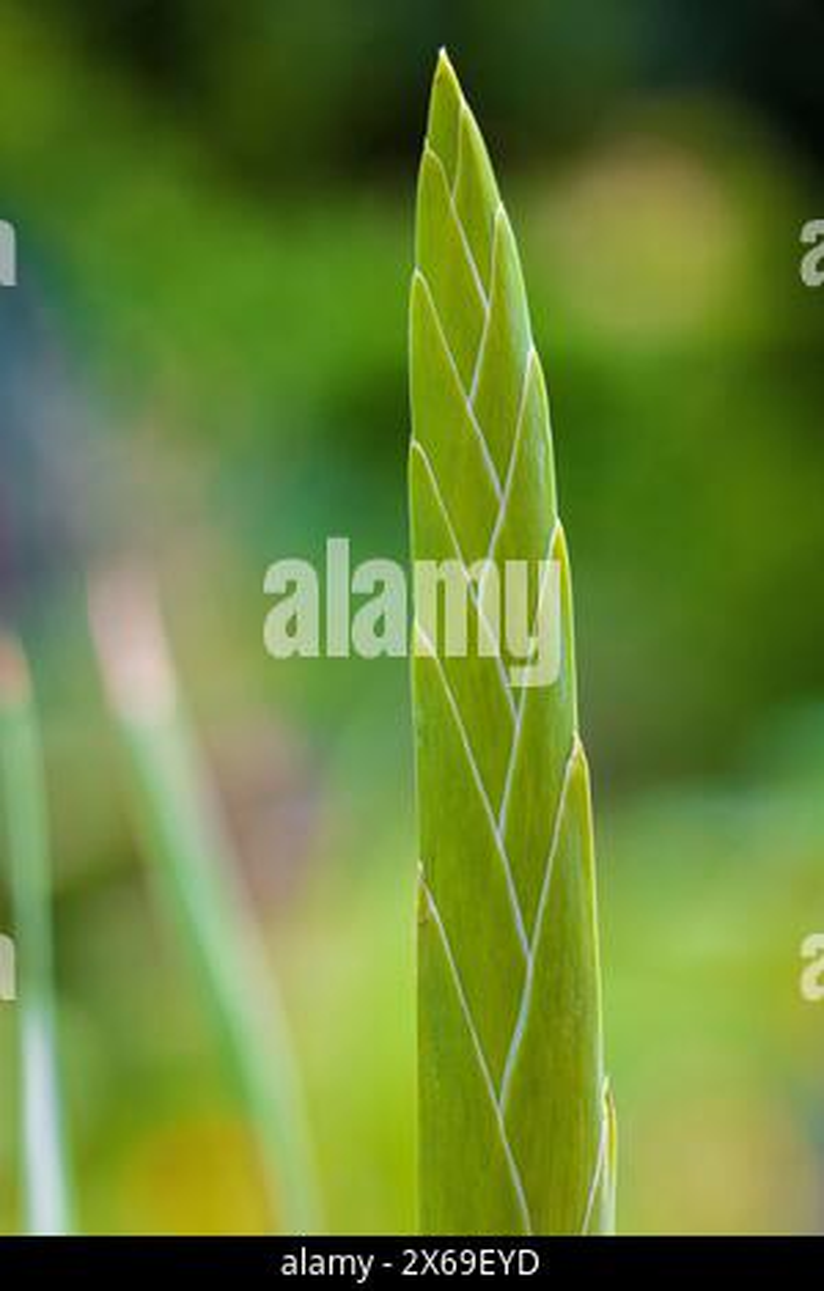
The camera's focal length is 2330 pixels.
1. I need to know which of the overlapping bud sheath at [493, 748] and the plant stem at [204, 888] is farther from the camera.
The plant stem is further.
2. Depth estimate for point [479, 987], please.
Estimated at 22 centimetres.
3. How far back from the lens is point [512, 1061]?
It's about 23 centimetres away.
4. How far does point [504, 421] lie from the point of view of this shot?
22 centimetres from the camera.
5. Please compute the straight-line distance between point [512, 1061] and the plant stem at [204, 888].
I'd say 14 centimetres.
